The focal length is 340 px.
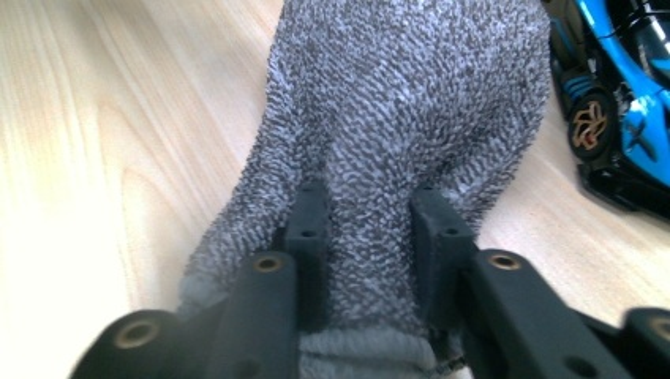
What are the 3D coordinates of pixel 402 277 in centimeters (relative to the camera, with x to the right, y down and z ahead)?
(1.6, 2.1, 8.1)

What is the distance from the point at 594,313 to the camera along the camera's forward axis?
101 millimetres

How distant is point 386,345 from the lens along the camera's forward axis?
0.249 feet

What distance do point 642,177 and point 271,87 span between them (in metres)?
0.118

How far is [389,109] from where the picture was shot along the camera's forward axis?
0.085 m

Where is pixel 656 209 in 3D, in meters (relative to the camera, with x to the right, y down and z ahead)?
(0.102, 0.006, 0.108)

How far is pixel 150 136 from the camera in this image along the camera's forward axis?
14.1 centimetres

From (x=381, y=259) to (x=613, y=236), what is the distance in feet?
0.280

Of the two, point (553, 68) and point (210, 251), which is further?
point (553, 68)

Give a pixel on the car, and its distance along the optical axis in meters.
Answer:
(624, 101), 0.106 meters

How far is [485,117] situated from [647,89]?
6.0 cm

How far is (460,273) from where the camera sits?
0.233 ft

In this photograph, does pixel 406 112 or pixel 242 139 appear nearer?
pixel 406 112

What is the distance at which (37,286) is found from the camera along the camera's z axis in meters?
0.116

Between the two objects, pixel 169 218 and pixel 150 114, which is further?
pixel 150 114

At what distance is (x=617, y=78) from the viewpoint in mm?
110

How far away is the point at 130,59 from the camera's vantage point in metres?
0.163

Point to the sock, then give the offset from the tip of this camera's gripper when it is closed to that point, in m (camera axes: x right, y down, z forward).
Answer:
[403, 101], offset (0.008, -0.028, -0.028)

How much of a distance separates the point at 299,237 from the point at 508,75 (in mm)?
70
